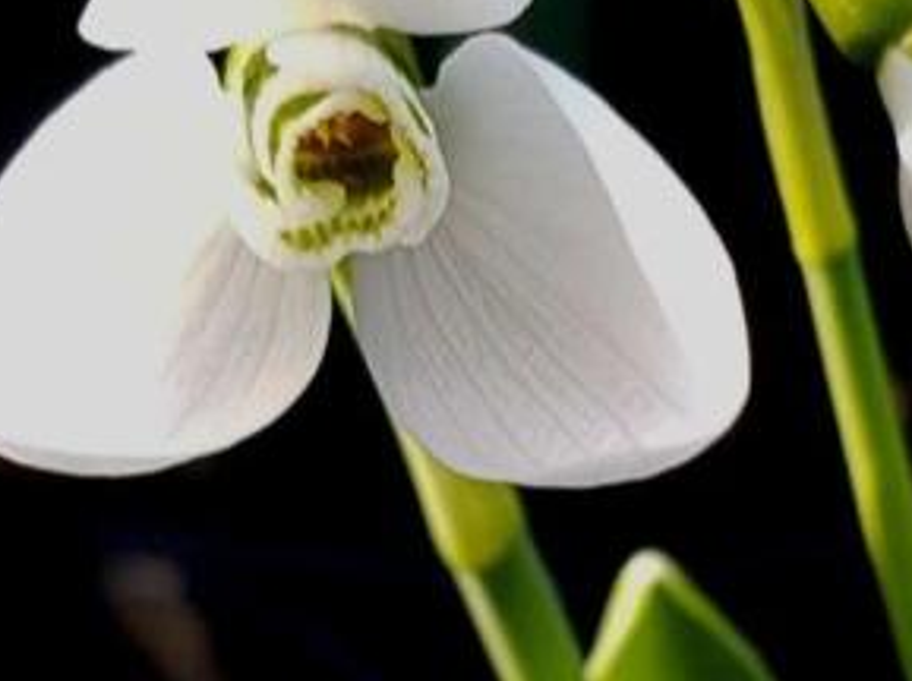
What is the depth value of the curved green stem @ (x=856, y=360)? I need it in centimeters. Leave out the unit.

23.4

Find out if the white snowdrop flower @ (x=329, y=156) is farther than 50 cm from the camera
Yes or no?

no

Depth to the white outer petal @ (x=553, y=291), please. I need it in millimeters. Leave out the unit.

221

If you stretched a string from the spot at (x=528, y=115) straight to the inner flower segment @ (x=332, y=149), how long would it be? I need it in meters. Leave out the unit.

0.010

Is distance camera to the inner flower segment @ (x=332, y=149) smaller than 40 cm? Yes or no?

yes

